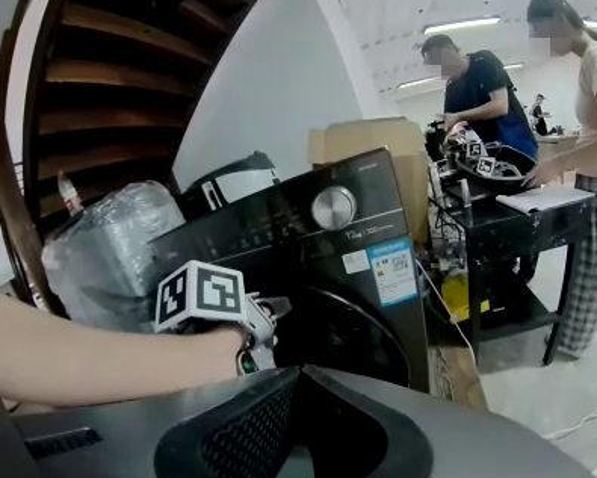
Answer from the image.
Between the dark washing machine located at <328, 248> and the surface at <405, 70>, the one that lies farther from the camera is the surface at <405, 70>.
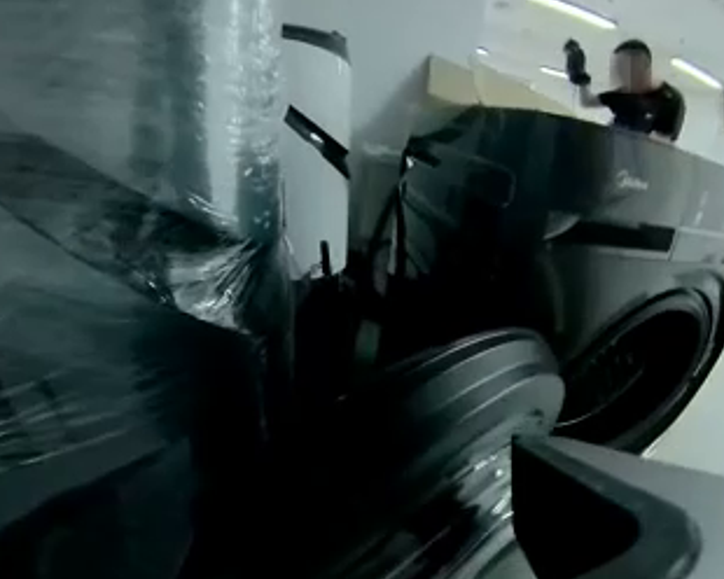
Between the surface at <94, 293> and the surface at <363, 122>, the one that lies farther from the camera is the surface at <363, 122>.
